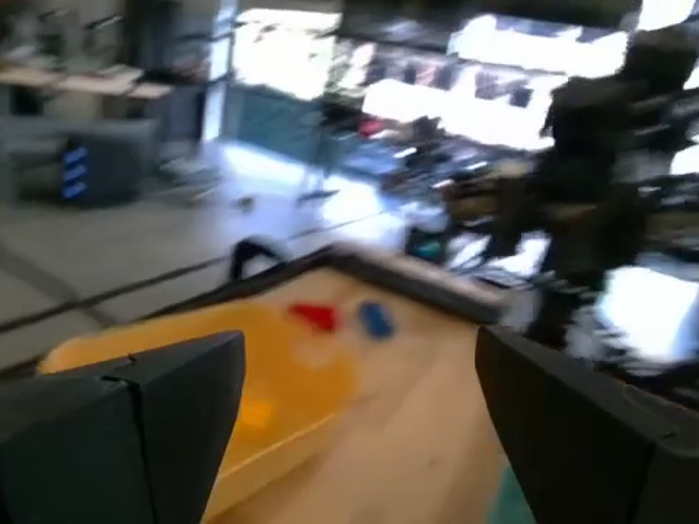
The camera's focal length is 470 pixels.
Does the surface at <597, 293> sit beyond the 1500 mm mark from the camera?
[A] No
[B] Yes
[A] No
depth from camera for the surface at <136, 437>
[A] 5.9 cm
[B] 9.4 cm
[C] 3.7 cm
[A] 5.9 cm
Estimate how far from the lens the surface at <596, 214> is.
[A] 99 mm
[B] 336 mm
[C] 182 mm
[B] 336 mm
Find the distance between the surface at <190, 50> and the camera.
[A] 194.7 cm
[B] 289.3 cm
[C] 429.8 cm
[C] 429.8 cm
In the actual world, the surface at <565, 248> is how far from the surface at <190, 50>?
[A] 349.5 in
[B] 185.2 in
[B] 185.2 in
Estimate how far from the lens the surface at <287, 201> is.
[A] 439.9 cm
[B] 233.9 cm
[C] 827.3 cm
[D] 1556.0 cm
[A] 439.9 cm
